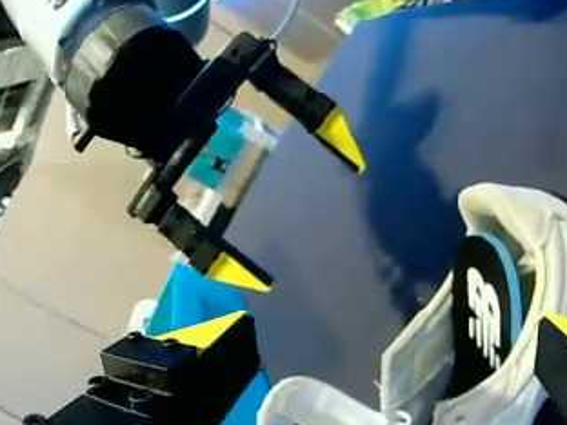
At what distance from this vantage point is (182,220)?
23.0 centimetres

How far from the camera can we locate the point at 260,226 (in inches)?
31.72

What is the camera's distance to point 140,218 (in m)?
0.23

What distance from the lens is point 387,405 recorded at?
0.611 feet

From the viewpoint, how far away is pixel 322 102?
0.21 meters

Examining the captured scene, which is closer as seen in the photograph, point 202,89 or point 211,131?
point 202,89

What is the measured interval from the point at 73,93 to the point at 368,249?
35.2cm

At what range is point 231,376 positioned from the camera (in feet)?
0.32

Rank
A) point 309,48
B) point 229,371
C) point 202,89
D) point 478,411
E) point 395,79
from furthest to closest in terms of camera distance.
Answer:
point 309,48
point 395,79
point 202,89
point 478,411
point 229,371

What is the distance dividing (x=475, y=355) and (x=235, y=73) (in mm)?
214

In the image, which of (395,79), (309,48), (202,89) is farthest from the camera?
(309,48)

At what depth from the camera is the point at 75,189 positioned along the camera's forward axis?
7.802 ft

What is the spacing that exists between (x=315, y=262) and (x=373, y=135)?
20.5 cm

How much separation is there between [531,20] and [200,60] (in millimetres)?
376

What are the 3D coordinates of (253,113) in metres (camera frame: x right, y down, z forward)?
(-0.188, -0.560, 2.180)

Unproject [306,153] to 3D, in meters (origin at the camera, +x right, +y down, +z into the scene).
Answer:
(0.044, -0.117, 0.762)

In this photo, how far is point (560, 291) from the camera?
145 mm

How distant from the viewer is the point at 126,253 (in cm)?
246.4

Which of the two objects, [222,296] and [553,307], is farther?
[222,296]

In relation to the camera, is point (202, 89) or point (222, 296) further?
point (222, 296)

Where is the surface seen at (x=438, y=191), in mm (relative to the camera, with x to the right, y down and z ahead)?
(159, -21, 372)

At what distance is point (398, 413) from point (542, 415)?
0.10 meters

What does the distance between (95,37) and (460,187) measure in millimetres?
333
